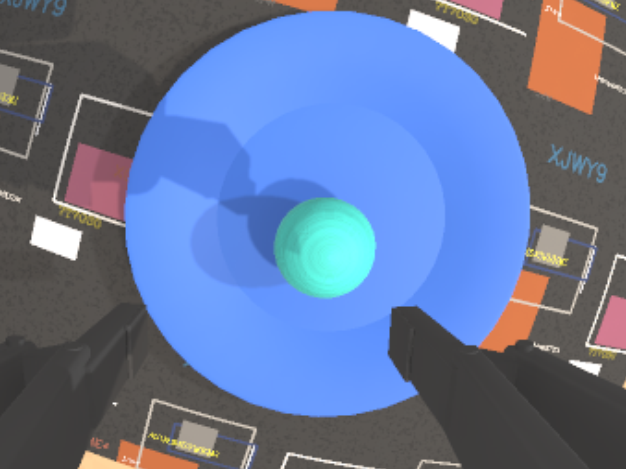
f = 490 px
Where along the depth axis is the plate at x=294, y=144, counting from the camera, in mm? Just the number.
260

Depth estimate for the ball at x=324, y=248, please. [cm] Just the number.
21.9

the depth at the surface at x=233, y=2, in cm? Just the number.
24.9

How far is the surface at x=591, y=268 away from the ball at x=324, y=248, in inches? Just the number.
7.7

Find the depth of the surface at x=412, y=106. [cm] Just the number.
25.8

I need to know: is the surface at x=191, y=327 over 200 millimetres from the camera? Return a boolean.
True

